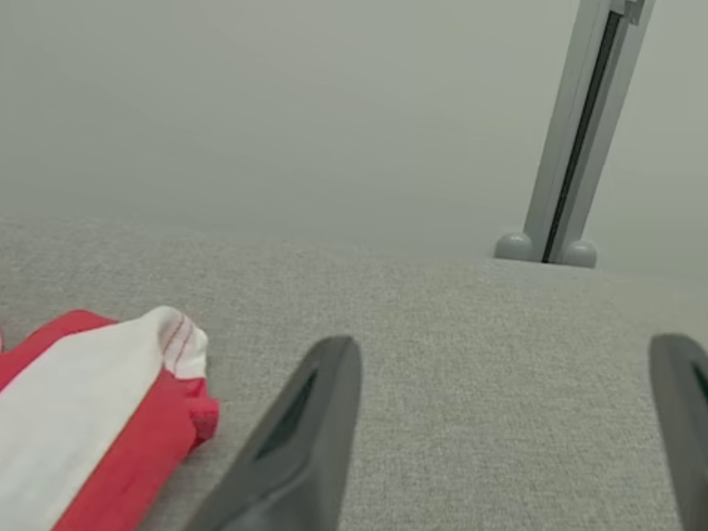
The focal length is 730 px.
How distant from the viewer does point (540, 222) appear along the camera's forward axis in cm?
74.1

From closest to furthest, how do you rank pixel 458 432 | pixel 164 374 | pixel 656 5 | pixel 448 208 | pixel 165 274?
pixel 164 374 → pixel 458 432 → pixel 165 274 → pixel 656 5 → pixel 448 208

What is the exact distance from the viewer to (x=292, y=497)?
0.080 meters

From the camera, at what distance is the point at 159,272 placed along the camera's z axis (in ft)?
1.215

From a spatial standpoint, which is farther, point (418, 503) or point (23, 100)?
point (23, 100)

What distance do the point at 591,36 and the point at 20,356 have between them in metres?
0.576

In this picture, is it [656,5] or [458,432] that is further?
[656,5]

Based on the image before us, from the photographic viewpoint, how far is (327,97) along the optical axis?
27.12 inches

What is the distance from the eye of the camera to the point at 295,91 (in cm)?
68.8

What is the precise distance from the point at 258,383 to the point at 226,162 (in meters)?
0.461

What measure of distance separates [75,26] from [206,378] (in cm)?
48.6

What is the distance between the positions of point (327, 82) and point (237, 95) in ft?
0.264

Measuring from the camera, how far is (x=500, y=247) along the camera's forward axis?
75.3cm

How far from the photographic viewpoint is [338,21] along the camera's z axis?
657 millimetres

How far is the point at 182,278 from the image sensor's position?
0.366 metres

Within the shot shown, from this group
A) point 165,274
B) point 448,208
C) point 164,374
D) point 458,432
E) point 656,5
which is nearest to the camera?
point 164,374

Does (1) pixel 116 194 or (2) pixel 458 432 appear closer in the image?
(2) pixel 458 432

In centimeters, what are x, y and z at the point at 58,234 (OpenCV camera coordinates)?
(-14.5, -1.5, 40.8)

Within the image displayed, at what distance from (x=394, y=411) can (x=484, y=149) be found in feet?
1.545

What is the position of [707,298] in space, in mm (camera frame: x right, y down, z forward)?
(214, 19, 413)

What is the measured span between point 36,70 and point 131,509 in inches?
22.63

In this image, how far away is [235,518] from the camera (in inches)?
3.04

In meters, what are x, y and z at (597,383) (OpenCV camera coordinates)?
(0.107, 0.052, 0.307)
